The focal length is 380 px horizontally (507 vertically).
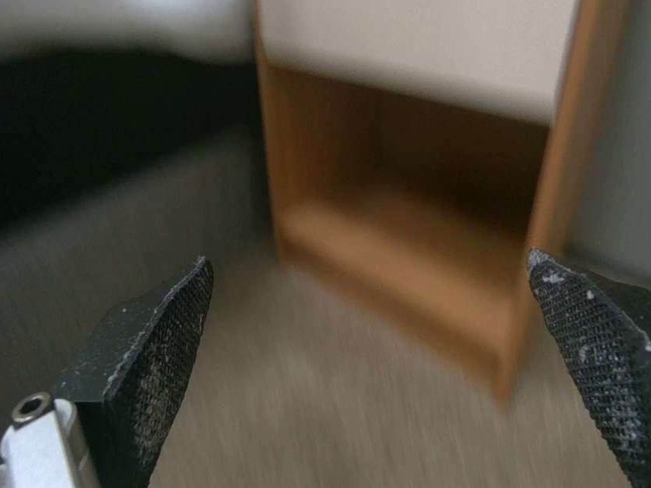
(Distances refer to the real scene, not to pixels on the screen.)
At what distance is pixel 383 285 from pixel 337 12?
29.0 centimetres

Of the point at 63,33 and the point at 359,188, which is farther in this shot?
the point at 359,188

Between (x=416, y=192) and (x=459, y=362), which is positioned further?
(x=416, y=192)

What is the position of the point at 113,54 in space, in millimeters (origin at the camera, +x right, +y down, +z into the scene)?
(-283, -190, 519)

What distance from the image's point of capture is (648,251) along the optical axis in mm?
632

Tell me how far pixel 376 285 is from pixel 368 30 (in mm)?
268

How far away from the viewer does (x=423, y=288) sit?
55.7 cm

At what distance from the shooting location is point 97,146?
534 millimetres

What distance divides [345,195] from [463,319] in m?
0.297

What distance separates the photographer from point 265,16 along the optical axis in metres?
0.563

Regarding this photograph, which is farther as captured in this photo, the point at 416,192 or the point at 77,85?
the point at 416,192

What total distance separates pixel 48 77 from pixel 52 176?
93 millimetres

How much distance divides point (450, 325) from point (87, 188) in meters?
0.522

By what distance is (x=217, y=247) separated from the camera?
0.683 meters

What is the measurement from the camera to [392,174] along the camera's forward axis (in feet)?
2.550

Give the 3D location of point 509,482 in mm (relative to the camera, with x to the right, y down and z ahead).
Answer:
(210, 205, 419)

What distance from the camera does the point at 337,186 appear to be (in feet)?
2.424

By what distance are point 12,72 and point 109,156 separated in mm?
129

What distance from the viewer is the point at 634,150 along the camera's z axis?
59.9 centimetres

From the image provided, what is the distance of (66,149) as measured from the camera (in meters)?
0.504

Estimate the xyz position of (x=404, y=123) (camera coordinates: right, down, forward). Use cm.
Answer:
(16.4, -18.6, 78.2)
